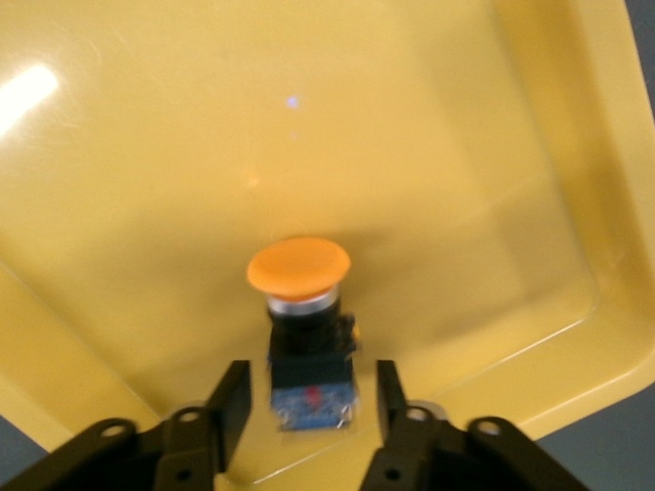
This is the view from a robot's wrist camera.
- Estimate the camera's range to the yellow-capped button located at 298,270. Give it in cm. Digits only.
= 14.6
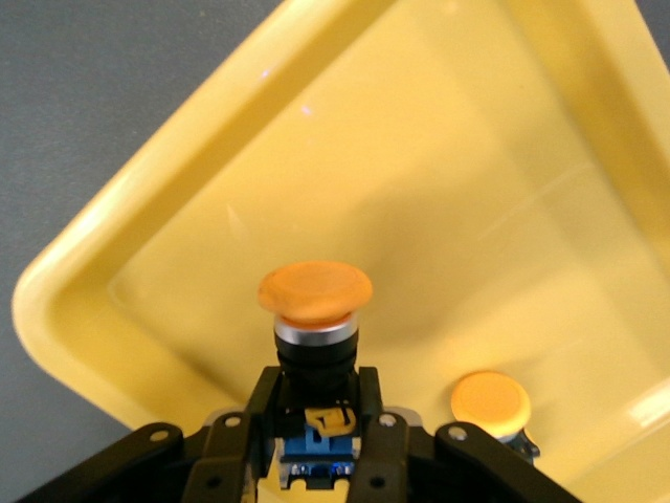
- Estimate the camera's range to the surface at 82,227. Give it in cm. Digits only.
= 15.0
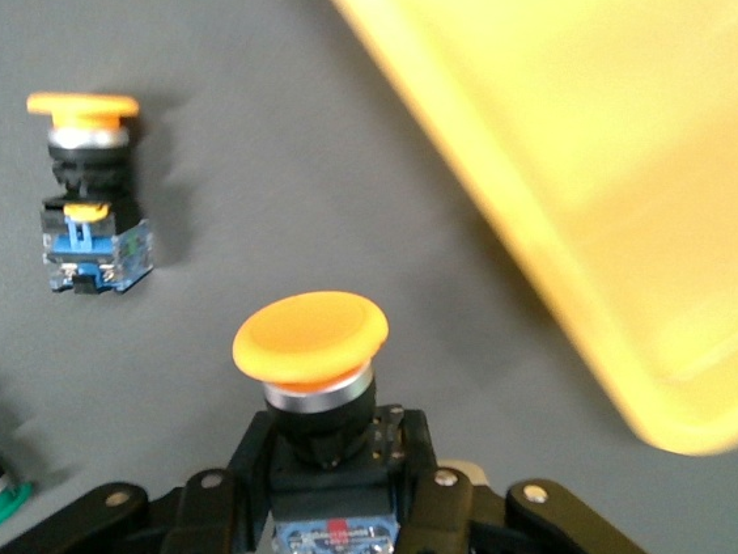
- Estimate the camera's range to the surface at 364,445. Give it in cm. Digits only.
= 13.7
